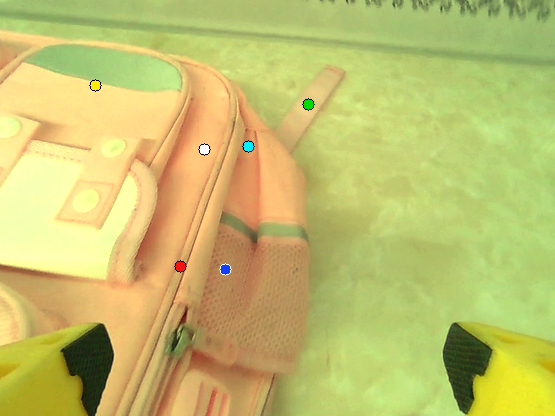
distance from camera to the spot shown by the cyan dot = 0.25 metres
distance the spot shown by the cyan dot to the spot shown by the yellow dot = 0.11 metres
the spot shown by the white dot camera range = 0.21 metres
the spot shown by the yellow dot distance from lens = 0.22 metres
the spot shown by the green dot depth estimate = 0.39 metres
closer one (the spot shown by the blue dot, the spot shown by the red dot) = the spot shown by the red dot
